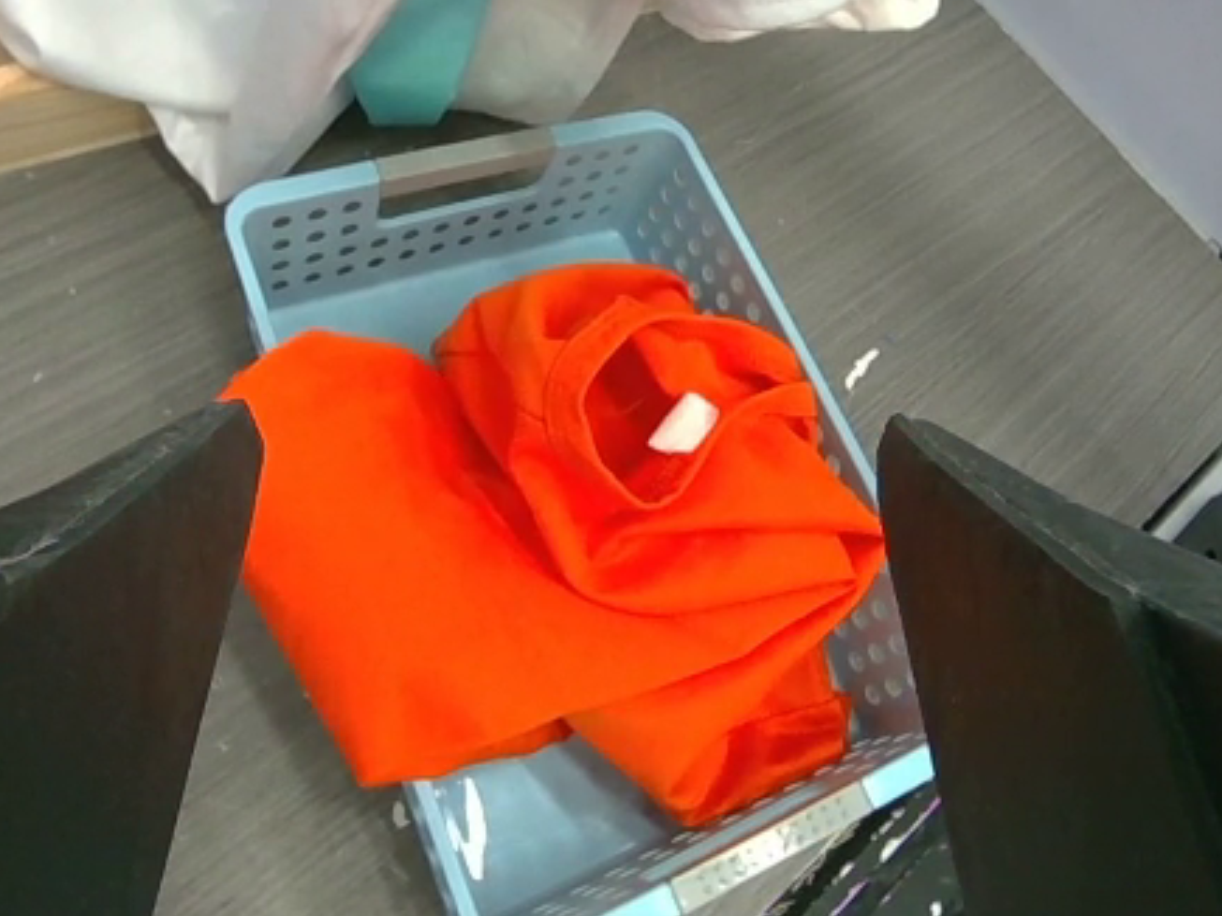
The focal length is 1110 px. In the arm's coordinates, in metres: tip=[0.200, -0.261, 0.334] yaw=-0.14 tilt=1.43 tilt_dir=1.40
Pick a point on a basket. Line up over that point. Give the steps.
Basket: at (560, 866)
Where the gripper would land: (383, 719)
Offset right in the image ≈ 0.082 m
Offset up in the image ≈ -0.029 m
Image right, in the arm's axes = (cos(yaw), sin(yaw)) = (cos(-0.14), sin(-0.14)) = (0.990, -0.140)
Image up, in the arm's axes = (-sin(yaw), cos(yaw)) = (0.140, 0.990)
Move = offset right × image right + offset up × image up = 0.082 × (0.990, -0.140) + (-0.029) × (0.140, 0.990) = (0.077, -0.040) m
Goal = tip + move = (0.200, -0.261) + (0.077, -0.040) = (0.277, -0.301) m
Distance to move = √(0.077² + (-0.040)²) = 0.087 m
Lined up to begin with (within 0.02 m)? 0.087 ≥ 0.02, so no
